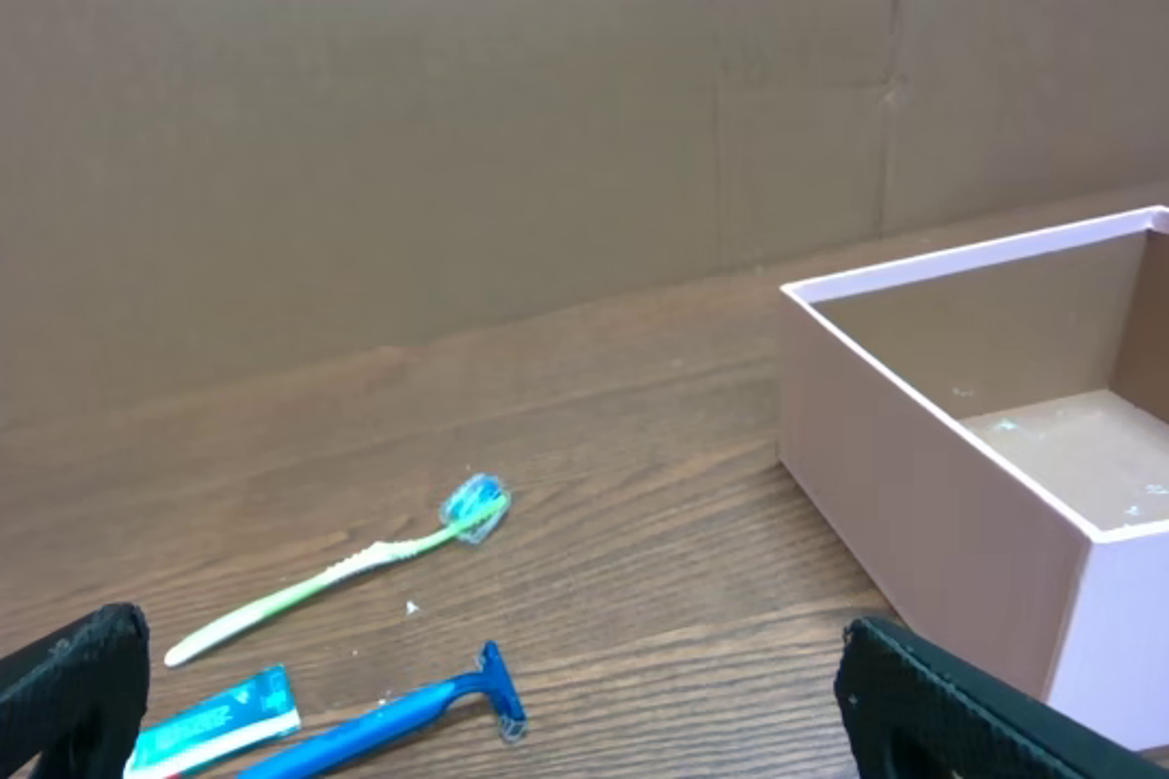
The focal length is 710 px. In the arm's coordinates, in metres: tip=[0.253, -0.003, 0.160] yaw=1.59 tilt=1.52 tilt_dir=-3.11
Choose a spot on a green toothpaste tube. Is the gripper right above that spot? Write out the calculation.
Green toothpaste tube: at (250, 715)
Going straight down, the gripper lands: below the image
Gap right in the image ~ -0.139 m
Gap up in the image ~ 0.125 m
Image right, in the arm's axes = (cos(yaw), sin(yaw)) = (cos(1.59), sin(1.59)) = (-0.019, 1.000)
Image up, in the arm's axes = (-sin(yaw), cos(yaw)) = (-1.000, -0.019)
Move = gap right * image right + gap up * image up = -0.139 * (-0.019, 1.000) + 0.125 * (-1.000, -0.019) = (-0.122, -0.141) m
Goal = tip + move = (0.253, -0.003) + (-0.122, -0.141) = (0.131, -0.144) m
Distance to move = sqrt((-0.122)**2 + (-0.141)**2) = 0.186 m
Lined up (within 0.02 m)? 0.186 >= 0.02, so no
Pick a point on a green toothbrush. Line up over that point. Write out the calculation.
Green toothbrush: at (477, 505)
Going straight down, the gripper lands: below the image
Gap right in the image ~ -0.043 m
Gap up in the image ~ 0.240 m
Image right, in the arm's axes = (cos(yaw), sin(yaw)) = (cos(1.59), sin(1.59)) = (-0.019, 1.000)
Image up, in the arm's axes = (-sin(yaw), cos(yaw)) = (-1.000, -0.019)
Move = gap right * image right + gap up * image up = -0.043 * (-0.019, 1.000) + 0.240 * (-1.000, -0.019) = (-0.239, -0.048) m
Goal = tip + move = (0.253, -0.003) + (-0.239, -0.048) = (0.014, -0.051) m
Distance to move = sqrt((-0.239)**2 + (-0.048)**2) = 0.244 m
Lined up before the move (within 0.02 m)? 0.244 >= 0.02, so no
